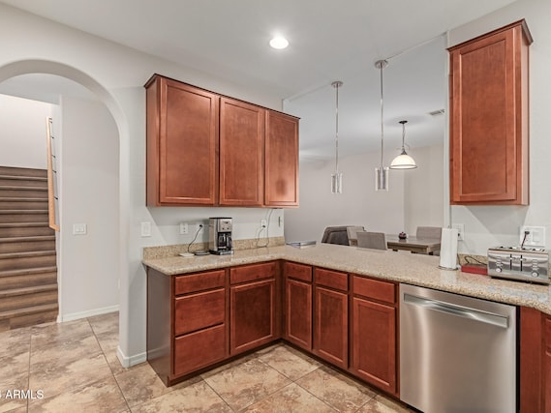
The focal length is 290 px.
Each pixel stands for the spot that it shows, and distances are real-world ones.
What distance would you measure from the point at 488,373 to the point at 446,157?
150 centimetres

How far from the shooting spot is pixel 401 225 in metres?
6.90

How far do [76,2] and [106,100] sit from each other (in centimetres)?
72

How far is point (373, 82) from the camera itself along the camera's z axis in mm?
3260

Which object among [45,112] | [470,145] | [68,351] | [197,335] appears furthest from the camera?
[45,112]

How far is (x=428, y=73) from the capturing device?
3.01 meters

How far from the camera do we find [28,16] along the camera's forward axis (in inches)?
85.1

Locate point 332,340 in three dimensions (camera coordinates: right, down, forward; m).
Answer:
(0.46, 1.08, 2.33)

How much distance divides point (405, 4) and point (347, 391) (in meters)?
2.76

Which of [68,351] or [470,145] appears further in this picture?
[68,351]

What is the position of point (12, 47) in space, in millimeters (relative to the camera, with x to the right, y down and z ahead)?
(-1820, -1100, 2096)

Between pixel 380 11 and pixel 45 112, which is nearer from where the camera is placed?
pixel 380 11

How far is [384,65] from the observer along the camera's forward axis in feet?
9.28

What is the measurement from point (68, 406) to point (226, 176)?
2030mm

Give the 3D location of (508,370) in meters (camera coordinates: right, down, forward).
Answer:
(1.20, 0.85, 1.47)

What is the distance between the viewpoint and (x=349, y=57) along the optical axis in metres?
2.73

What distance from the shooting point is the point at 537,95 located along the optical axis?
1.85m

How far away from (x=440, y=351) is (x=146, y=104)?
9.54 ft

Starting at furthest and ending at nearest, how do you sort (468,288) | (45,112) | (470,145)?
(45,112) > (470,145) > (468,288)

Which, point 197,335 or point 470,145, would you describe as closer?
point 470,145

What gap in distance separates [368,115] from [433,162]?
2.93 meters

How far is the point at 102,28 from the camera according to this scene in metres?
2.33

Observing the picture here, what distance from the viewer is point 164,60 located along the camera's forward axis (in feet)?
9.15
